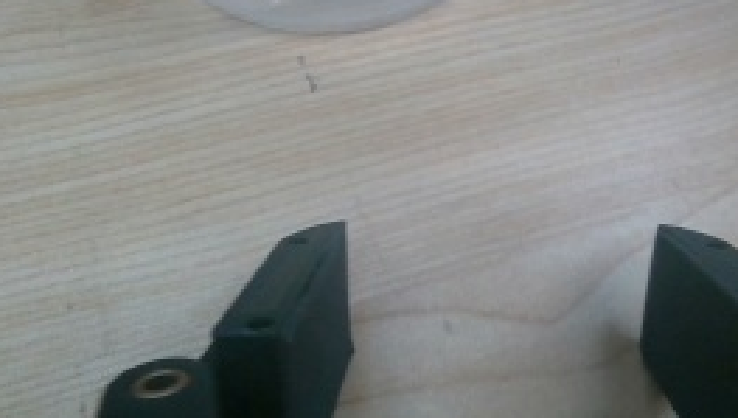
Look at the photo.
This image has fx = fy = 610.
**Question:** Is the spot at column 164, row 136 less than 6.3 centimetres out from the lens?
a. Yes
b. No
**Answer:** b. No

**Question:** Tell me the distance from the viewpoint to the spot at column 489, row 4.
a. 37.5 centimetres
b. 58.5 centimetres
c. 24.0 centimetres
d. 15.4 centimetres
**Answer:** d. 15.4 centimetres

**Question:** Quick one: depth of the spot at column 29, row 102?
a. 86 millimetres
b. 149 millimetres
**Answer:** b. 149 millimetres

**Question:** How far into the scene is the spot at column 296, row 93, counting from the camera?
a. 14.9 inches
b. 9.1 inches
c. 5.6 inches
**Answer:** c. 5.6 inches

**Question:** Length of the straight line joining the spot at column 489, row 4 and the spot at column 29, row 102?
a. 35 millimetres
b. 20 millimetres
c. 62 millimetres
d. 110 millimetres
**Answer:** d. 110 millimetres

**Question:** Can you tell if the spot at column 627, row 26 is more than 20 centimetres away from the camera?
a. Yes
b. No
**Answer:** b. No

